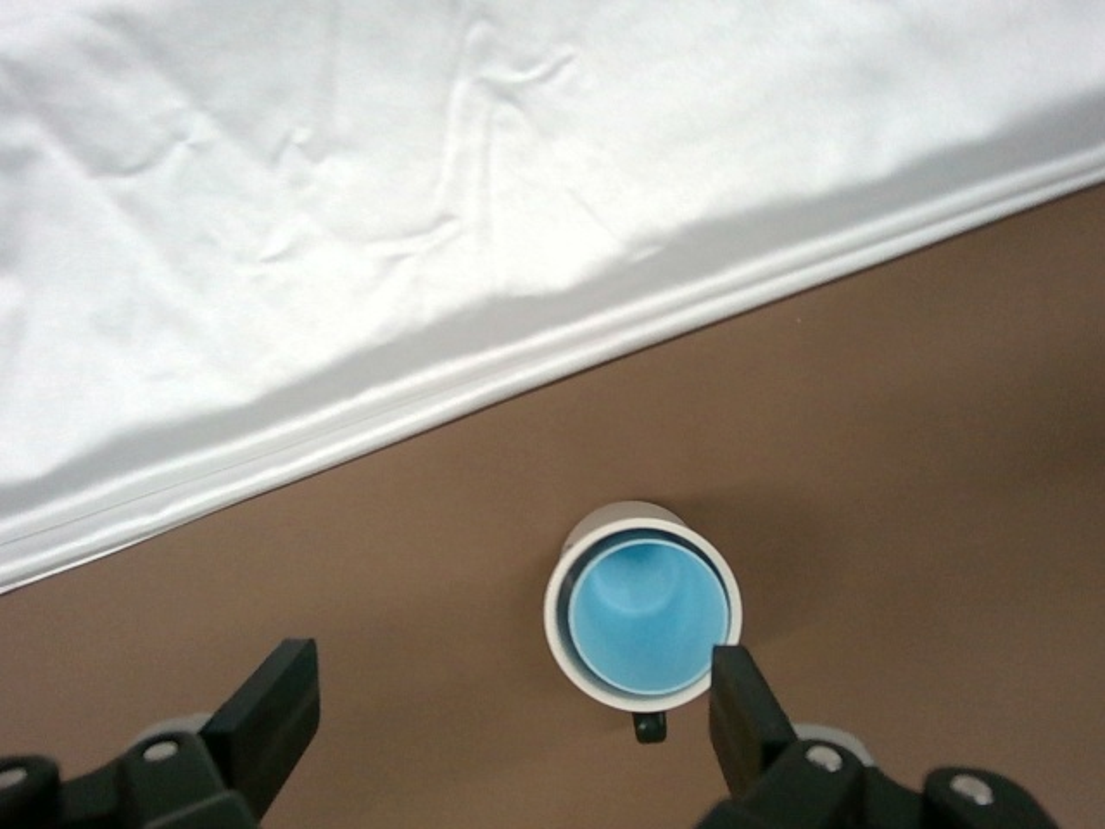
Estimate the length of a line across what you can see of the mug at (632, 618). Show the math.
Physical span ≈ 9.4 cm
Edges: (584, 693), (691, 530)
Span in the image = √((691 − 584)² + (693 − 530)²) = 195 px
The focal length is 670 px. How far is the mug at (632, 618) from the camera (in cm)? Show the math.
Depth = focal length × physical span ÷ span in the image = 670 × 9.4 ÷ 195 = 32.3 cm
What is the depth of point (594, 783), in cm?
40.9
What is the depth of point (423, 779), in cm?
41.4
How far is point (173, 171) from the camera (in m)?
0.406
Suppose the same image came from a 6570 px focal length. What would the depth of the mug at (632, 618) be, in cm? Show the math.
Depth = focal length × physical span ÷ span in the image = 6570 × 9.4 ÷ 195 = 316.7 cm
